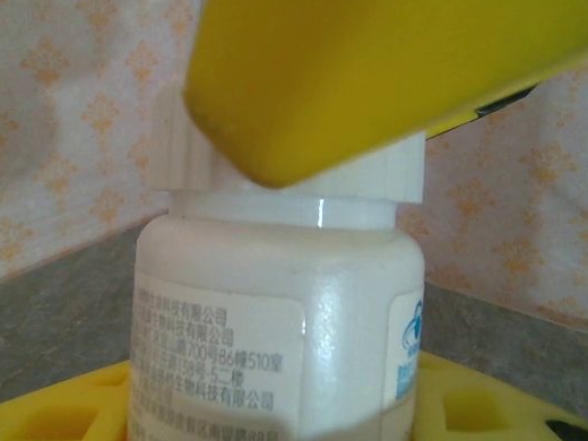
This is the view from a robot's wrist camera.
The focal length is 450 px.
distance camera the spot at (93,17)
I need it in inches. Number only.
19.4

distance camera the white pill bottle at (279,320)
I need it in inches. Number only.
2.1

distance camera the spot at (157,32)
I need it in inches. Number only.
23.2

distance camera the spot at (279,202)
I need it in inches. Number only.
2.3

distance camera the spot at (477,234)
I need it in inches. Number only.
23.9

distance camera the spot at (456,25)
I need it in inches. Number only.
1.3

